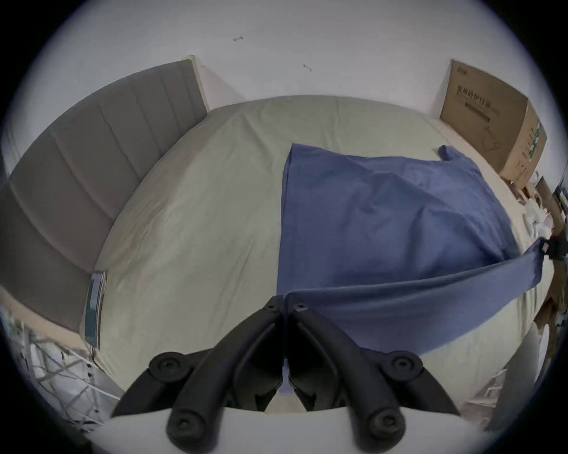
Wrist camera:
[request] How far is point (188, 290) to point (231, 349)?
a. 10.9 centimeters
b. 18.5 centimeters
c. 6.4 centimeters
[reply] b.
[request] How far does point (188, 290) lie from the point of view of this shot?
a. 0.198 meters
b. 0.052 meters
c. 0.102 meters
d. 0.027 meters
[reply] a.
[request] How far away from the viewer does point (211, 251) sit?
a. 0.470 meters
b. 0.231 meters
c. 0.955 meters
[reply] b.
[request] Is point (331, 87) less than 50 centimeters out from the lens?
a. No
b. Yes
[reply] a.
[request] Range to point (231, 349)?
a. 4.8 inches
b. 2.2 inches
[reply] b.
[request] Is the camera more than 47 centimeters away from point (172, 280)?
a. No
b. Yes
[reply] a.
